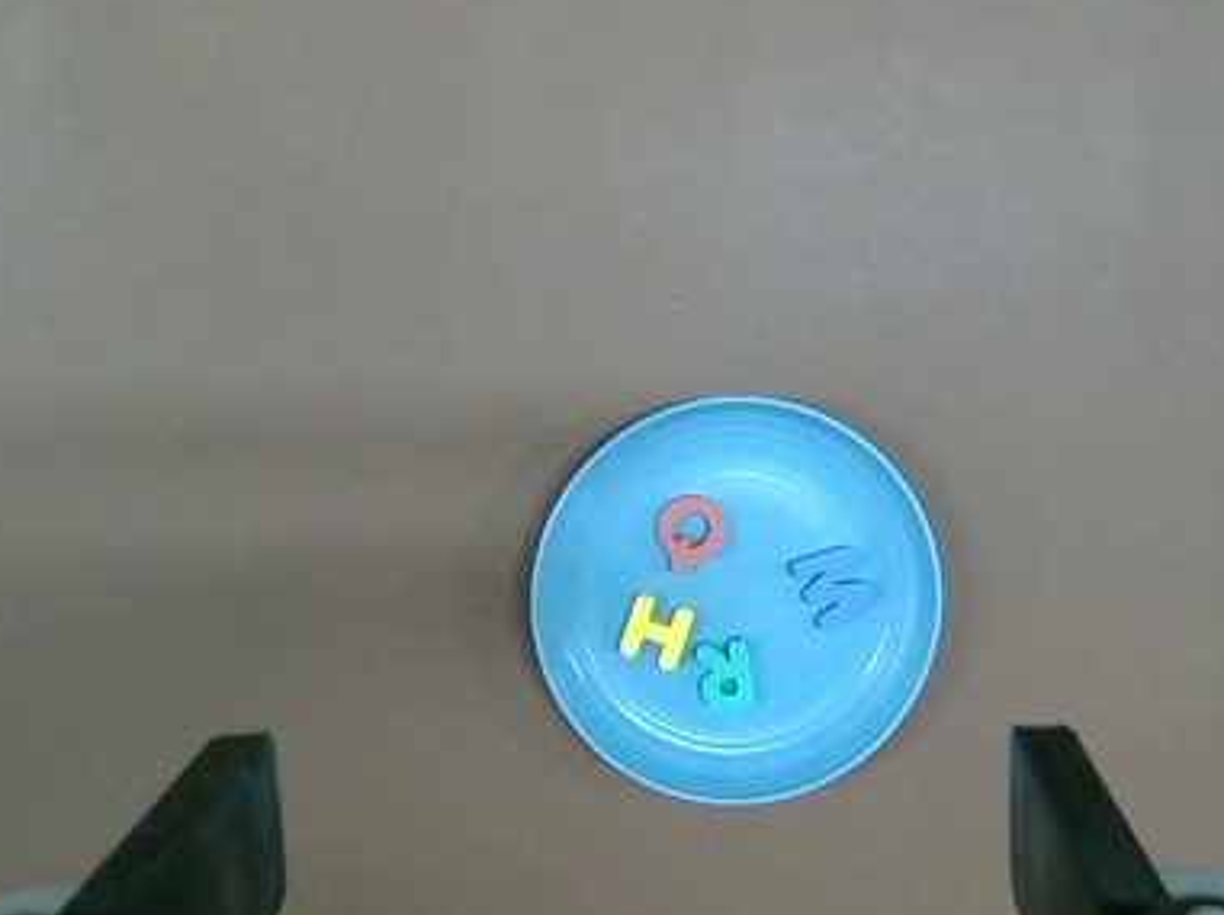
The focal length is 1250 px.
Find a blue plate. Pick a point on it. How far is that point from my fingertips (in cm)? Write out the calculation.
Where the fingertips would meet: pixel (649, 746), depth ≈ 16.4 cm
Blue plate: pixel (734, 585), depth ≈ 61.1 cm
Ahead = object depth - fingertip depth = 61.1 - 16.4 = 44.7 cm
Right of the fingertips ≈ 1.2 cm
Down from the fingertips ≈ 8.4 cm
Total distance = √(ahead² + right² + down²) = √(44.7² + 1.2² + 8.4²) = 45.5 cm
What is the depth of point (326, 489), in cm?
60.9
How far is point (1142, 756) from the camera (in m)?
0.62
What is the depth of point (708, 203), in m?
0.61
